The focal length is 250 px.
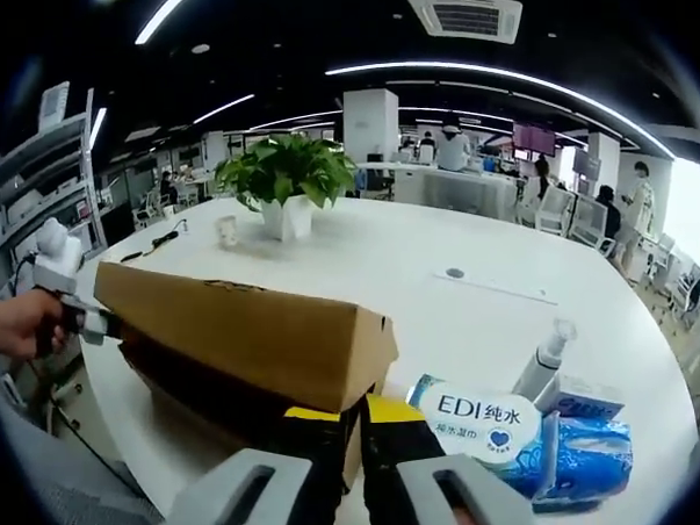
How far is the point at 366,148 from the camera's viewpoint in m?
5.038

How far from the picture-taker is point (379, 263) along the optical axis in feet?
1.768

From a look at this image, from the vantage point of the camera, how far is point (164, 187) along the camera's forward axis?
406.9cm

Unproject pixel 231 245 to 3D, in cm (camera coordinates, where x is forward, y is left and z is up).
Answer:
(67.4, 35.4, 5.5)

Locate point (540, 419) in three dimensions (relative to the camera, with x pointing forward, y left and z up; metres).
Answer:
(0.126, -0.161, -0.128)

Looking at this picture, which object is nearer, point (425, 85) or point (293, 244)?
point (293, 244)

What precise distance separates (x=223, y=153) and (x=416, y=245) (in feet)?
21.904

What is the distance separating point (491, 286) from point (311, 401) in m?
0.470

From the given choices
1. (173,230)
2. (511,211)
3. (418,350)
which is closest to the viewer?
(418,350)

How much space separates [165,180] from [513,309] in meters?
6.063

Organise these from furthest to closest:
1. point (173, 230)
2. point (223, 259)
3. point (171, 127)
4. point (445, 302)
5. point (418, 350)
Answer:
point (171, 127) > point (173, 230) > point (223, 259) > point (445, 302) > point (418, 350)

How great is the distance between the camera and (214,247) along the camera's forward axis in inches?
26.43

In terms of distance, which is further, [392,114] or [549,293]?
[392,114]

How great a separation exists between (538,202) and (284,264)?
265.9 cm

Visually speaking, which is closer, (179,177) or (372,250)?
(372,250)

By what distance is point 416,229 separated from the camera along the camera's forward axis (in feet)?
2.476

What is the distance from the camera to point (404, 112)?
5.502 m

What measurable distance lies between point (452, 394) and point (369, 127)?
561.0 cm

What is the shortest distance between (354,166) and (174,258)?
2.017 ft

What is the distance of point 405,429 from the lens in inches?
2.81

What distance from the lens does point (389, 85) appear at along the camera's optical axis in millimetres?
4452

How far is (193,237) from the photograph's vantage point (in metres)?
0.792

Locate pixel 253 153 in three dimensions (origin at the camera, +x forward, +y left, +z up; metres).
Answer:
(0.556, 0.248, 0.285)
